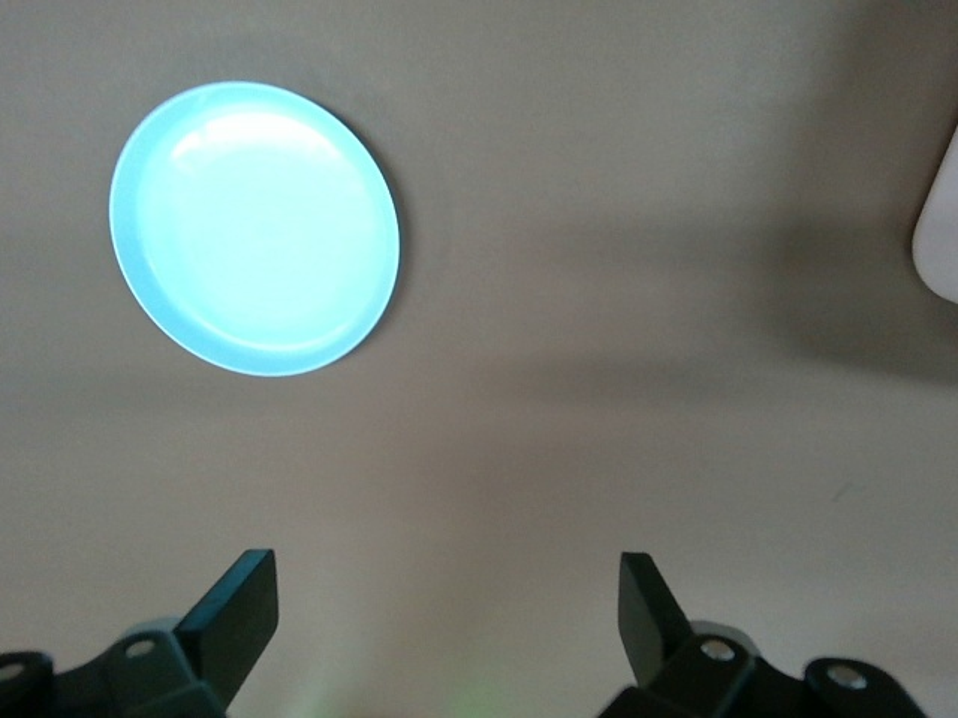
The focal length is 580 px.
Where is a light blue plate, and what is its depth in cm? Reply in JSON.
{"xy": [255, 225], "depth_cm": 38.2}
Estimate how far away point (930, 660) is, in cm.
50.7
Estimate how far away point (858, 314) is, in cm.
40.4
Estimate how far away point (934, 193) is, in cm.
36.0
